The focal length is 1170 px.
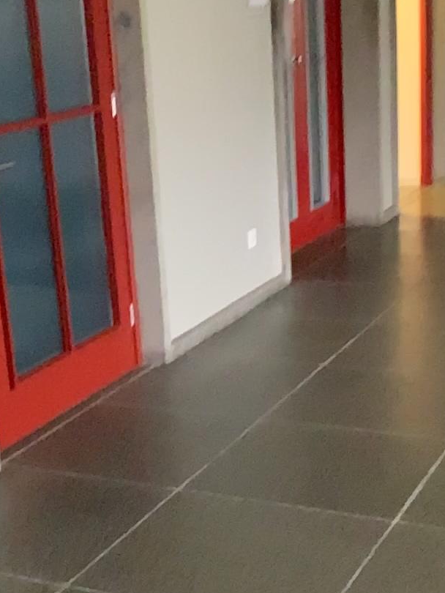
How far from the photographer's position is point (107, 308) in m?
4.72

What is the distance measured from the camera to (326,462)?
3761 millimetres

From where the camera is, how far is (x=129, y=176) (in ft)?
15.5

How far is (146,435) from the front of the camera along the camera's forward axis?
4.07 metres

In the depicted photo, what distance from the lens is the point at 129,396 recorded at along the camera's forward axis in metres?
4.51

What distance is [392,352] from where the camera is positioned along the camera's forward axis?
4.82m

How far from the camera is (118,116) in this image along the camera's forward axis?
468 cm

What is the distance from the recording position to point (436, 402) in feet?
13.9
